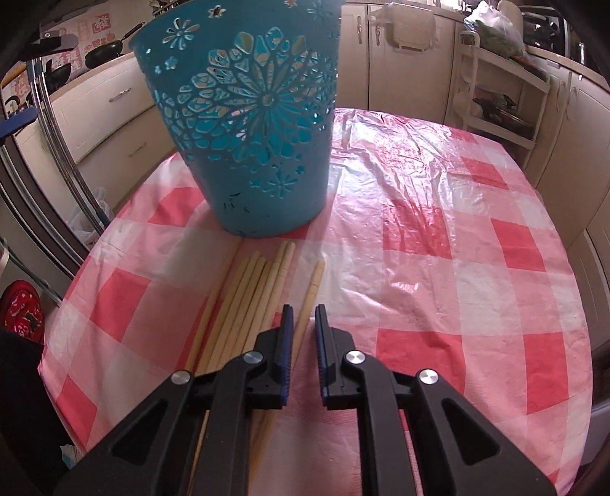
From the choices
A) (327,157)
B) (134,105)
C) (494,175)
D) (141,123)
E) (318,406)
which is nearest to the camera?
(318,406)

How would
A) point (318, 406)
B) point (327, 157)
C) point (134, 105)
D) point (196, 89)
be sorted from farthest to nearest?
point (134, 105) > point (327, 157) > point (318, 406) > point (196, 89)

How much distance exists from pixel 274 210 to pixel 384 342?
105 mm

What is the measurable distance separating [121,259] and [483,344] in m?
0.292

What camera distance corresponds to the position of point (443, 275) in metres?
0.137

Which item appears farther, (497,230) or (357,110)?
(357,110)

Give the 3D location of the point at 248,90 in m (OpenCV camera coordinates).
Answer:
(-0.025, -0.073, 0.084)

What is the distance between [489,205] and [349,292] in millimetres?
175

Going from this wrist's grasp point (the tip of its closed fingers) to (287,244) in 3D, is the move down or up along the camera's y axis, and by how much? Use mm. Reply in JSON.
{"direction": "up", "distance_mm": 44}

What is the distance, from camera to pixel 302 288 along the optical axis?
142 millimetres

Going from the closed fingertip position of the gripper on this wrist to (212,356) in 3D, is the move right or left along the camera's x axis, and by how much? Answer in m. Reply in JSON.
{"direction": "left", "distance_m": 0.054}

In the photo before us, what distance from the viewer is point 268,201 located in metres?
0.143

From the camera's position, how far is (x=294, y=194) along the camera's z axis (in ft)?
0.481

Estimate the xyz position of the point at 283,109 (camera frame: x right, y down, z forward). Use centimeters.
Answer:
(-1.0, -7.1, 9.9)

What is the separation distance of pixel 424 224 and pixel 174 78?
188mm

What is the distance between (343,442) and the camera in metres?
0.085

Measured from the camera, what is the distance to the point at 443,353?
106 mm

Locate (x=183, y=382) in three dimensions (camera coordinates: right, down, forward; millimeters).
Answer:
(-40, 42, 62)

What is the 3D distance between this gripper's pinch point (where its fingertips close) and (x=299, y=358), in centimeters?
2.3

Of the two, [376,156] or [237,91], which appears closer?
[237,91]

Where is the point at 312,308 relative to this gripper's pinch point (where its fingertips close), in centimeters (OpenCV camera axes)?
(0.3, -0.6, 0.4)

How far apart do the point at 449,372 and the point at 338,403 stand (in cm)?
7.8

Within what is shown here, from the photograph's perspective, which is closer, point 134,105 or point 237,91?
point 237,91

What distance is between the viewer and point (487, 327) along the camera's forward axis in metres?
0.109

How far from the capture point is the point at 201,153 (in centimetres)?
11.1

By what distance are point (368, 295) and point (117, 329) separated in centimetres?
18.1

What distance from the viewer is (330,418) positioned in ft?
0.308
